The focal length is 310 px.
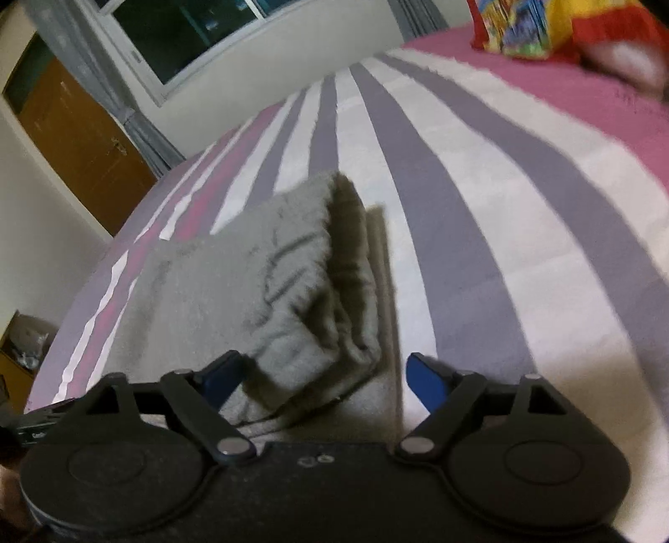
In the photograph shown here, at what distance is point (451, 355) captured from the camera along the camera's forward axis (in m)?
0.14

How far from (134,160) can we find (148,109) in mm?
397

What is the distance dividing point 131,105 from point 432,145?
6.920 ft

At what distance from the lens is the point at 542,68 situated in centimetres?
30.1

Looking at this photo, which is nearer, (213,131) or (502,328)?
(502,328)

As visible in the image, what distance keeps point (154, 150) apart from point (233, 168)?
158.4 centimetres

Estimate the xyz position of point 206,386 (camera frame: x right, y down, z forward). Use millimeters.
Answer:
(-44, 36, 100)

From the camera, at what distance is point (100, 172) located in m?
1.79

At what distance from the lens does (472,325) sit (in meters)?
0.15

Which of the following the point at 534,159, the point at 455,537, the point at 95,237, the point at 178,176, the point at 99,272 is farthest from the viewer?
the point at 95,237

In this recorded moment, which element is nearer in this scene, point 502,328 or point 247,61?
point 502,328

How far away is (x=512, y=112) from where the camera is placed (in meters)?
0.25

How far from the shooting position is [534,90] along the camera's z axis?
26.7 cm

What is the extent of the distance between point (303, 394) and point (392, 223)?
5.78 inches

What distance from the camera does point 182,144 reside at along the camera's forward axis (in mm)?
1775

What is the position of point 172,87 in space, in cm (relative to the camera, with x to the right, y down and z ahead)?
(-102.0, -128.4, 151.3)

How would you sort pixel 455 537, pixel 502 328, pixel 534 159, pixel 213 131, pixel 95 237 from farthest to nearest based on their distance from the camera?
1. pixel 95 237
2. pixel 213 131
3. pixel 534 159
4. pixel 502 328
5. pixel 455 537

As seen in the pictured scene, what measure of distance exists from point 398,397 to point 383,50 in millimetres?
1947

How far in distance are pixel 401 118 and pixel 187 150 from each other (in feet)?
6.34

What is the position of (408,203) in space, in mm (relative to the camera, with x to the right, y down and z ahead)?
(62, -65, 233)

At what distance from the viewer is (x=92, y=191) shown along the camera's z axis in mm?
1887

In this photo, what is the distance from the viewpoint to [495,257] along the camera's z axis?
0.16m

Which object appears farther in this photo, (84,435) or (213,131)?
(213,131)
